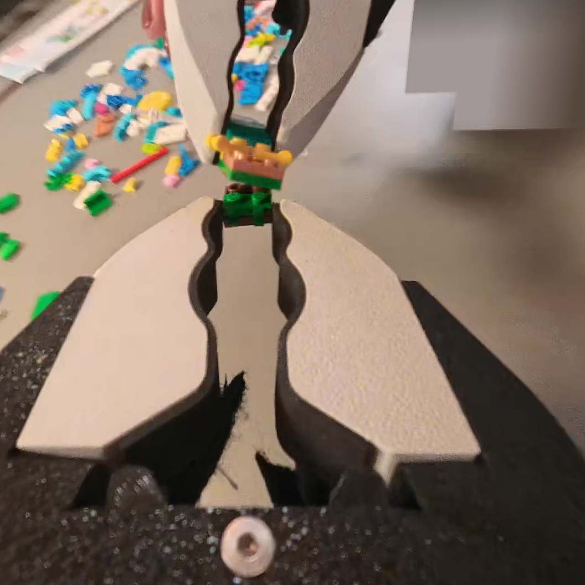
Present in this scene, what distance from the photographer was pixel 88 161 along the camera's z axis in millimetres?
325

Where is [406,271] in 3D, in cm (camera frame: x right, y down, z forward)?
(4.9, -1.2, 20.6)

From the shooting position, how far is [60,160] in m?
0.345

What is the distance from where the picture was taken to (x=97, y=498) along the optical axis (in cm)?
6.4

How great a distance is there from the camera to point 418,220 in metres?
0.219

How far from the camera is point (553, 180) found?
0.210m

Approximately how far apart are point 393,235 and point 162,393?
167 mm

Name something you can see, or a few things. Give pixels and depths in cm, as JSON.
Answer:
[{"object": "orange plate", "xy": [252, 163], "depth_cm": 13.5}, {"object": "grey table", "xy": [459, 251], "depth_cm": 20.4}, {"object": "booklet", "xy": [69, 32], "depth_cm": 49.4}]

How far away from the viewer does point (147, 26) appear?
5.88 inches

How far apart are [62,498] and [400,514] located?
42 millimetres

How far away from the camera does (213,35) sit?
5.18 inches

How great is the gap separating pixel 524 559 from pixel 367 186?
0.655 ft

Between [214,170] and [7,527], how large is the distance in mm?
253

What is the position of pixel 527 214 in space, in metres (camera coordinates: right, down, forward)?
(0.101, -0.037, 0.205)

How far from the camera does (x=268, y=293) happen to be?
221 mm
